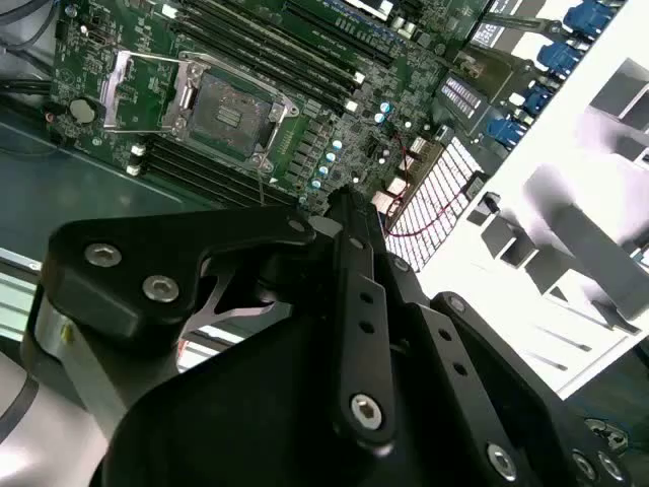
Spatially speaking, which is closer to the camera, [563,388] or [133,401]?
[133,401]

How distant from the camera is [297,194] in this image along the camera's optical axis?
374 millimetres

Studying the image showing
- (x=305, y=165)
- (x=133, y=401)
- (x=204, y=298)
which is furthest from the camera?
(x=305, y=165)

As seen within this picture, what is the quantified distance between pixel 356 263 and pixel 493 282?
1.247 feet

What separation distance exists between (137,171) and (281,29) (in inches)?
6.79

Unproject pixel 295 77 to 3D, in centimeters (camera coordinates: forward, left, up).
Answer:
(31.9, 2.2, 12.9)

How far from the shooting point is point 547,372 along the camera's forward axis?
1.693ft

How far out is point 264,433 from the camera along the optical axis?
6.3 cm

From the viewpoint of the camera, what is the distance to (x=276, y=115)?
0.331m

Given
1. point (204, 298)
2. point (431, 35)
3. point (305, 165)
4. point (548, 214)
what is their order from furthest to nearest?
point (548, 214) → point (305, 165) → point (431, 35) → point (204, 298)

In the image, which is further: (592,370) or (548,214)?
(592,370)

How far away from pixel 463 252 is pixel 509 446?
163 millimetres

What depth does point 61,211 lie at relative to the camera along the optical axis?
11.67 inches

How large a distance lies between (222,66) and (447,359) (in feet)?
0.988

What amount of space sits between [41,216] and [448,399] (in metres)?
0.310

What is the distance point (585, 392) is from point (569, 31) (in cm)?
202.1

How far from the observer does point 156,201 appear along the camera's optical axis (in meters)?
0.359

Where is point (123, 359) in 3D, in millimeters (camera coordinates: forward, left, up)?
(71, 35, -21)

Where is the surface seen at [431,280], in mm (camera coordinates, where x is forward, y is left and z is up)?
(234, -63, -23)

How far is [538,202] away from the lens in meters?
0.385

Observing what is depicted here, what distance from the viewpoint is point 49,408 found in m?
0.400

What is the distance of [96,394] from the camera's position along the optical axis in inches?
2.75
